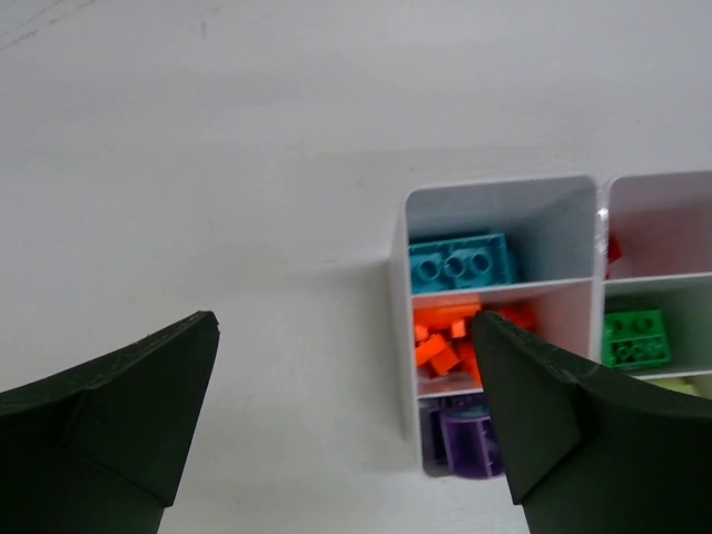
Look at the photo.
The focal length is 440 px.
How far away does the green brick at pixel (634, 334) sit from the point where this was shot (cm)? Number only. 26.1
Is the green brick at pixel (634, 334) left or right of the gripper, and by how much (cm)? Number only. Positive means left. -17.3
